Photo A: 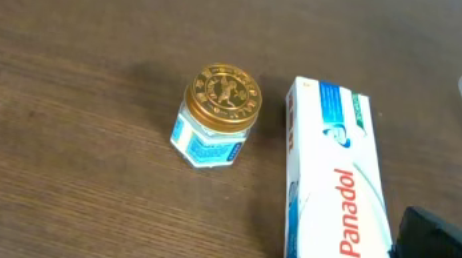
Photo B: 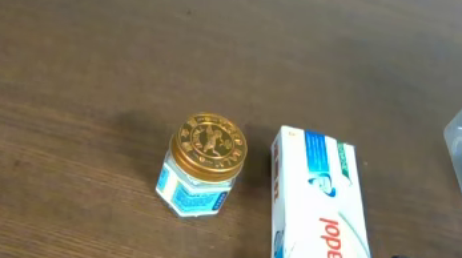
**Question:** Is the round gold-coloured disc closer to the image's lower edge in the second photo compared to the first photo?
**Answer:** yes

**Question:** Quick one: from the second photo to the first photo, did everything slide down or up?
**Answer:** up

